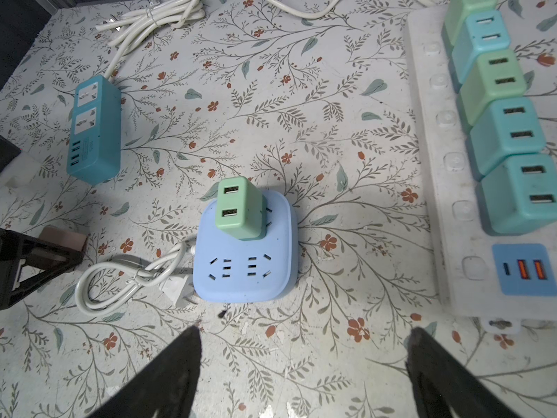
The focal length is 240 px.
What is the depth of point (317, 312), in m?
0.217
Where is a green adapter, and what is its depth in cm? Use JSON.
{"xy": [241, 199], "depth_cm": 18.4}
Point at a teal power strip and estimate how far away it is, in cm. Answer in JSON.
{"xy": [93, 157], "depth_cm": 30.4}
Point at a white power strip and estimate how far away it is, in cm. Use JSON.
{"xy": [470, 287], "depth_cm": 17.2}
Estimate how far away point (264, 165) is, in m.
0.281
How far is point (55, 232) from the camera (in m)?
0.287
